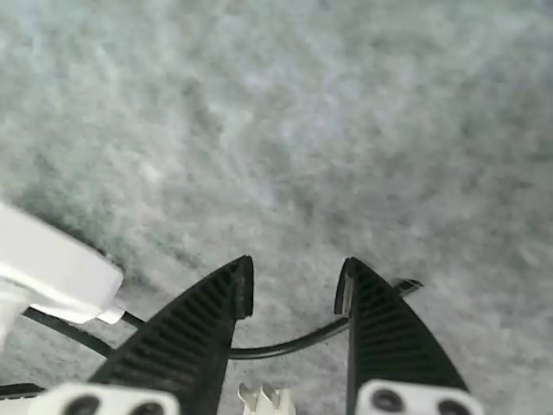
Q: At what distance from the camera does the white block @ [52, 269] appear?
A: Around 13.3 cm.
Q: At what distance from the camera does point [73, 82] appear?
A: Around 10.7 cm.
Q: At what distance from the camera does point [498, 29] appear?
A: Around 8.5 cm.
